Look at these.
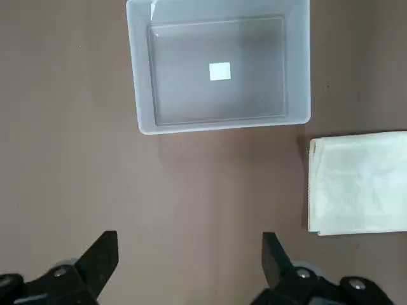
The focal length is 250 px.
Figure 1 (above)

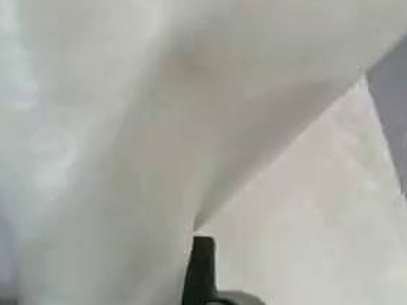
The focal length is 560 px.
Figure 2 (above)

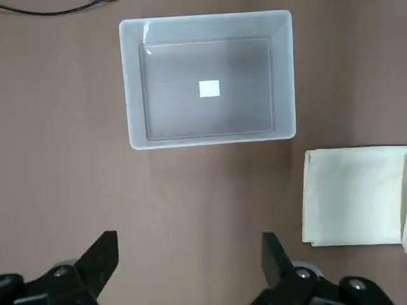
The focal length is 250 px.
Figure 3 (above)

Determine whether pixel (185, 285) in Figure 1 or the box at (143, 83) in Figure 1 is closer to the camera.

The box at (143, 83) in Figure 1.

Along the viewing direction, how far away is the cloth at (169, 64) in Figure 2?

129 millimetres.

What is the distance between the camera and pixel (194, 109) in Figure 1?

559 millimetres.

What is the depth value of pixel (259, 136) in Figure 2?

160 millimetres.

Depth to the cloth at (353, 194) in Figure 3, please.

592 millimetres.

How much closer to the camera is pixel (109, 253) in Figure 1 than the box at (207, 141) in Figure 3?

361 millimetres.

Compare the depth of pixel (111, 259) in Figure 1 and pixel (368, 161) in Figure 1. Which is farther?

Pixel (368, 161) in Figure 1.

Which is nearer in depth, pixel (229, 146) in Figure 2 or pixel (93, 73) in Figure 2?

Pixel (93, 73) in Figure 2.

